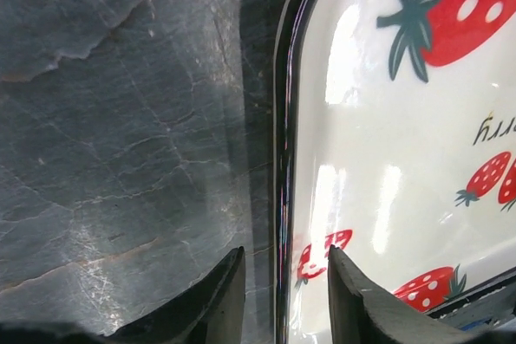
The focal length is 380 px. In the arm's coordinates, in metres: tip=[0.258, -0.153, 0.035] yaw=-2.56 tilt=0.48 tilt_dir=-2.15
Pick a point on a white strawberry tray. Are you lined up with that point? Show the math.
White strawberry tray: at (443, 91)
Going straight down, the gripper lands at: (259, 212)
Gap right in the image ≈ 0.091 m
Gap up in the image ≈ 0.042 m
Image right, in the arm's axes = (cos(yaw), sin(yaw)) = (cos(-2.56), sin(-2.56)) = (-0.836, -0.549)
Image up, in the arm's axes = (-sin(yaw), cos(yaw)) = (0.549, -0.836)
Move = gap right × image right + gap up × image up = 0.091 × (-0.836, -0.549) + 0.042 × (0.549, -0.836) = (-0.053, -0.085) m
Goal = tip + move = (0.258, -0.153) + (-0.053, -0.085) = (0.205, -0.238) m
Distance to move = √((-0.053)² + (-0.085)²) = 0.100 m
Lined up (within 0.02 m)? 0.100 ≥ 0.02, so no
